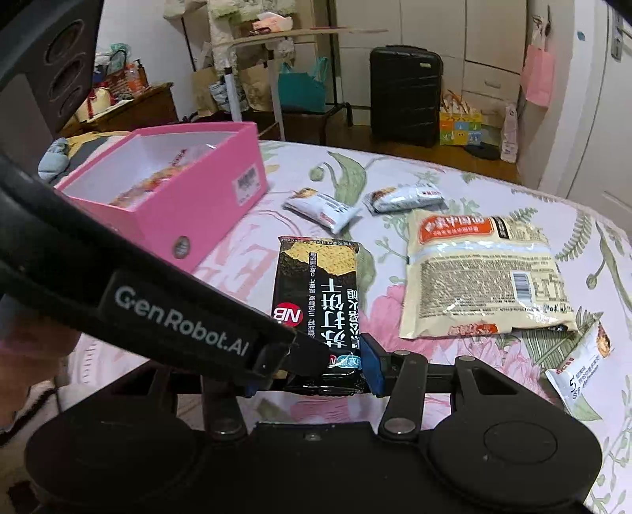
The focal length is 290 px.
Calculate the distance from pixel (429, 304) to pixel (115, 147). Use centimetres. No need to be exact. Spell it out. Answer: Fifty-five centimetres.
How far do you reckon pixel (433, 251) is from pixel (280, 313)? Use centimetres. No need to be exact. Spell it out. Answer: Eighteen centimetres.
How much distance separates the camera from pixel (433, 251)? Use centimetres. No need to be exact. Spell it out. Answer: Twenty-six centimetres.
